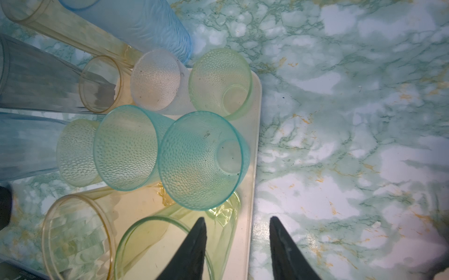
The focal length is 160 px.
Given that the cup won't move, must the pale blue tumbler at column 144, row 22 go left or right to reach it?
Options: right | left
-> right
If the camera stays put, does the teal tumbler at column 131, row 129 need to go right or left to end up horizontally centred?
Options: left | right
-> right
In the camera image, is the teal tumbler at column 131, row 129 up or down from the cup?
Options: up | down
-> down
